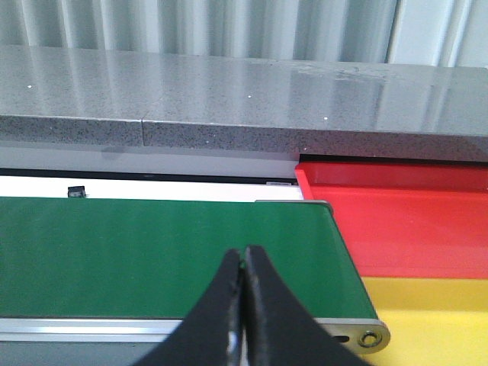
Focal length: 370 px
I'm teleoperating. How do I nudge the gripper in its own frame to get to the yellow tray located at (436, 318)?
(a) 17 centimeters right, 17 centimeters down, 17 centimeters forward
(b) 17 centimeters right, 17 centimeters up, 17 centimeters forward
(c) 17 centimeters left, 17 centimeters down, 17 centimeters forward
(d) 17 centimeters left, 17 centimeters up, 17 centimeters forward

(a) 17 centimeters right, 17 centimeters down, 17 centimeters forward

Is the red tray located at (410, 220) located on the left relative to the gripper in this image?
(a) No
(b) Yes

(a) No

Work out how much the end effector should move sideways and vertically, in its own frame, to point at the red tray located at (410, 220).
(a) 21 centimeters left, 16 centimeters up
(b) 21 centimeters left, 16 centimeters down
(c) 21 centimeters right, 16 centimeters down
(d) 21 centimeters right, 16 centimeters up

(c) 21 centimeters right, 16 centimeters down

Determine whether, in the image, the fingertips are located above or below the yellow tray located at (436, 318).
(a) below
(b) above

(b) above

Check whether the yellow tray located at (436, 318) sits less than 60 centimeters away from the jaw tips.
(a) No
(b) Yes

(b) Yes

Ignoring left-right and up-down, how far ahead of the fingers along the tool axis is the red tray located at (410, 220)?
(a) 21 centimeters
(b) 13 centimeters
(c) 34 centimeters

(c) 34 centimeters

